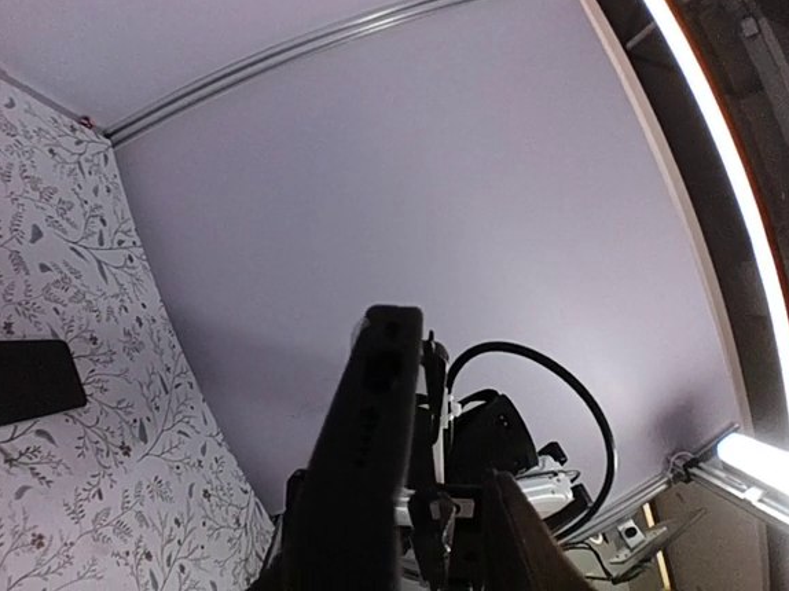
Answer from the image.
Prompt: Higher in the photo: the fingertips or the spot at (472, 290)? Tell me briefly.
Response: The spot at (472, 290) is higher in the photo.

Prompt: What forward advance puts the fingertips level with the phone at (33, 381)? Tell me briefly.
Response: Approximately 15.6 cm.

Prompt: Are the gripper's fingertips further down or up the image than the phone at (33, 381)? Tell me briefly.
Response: The gripper's fingertips are further down in the image.

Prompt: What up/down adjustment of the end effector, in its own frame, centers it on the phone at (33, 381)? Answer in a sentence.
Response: It's 13.7 cm down.

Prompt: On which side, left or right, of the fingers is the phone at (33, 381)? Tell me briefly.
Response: Left, that's it.

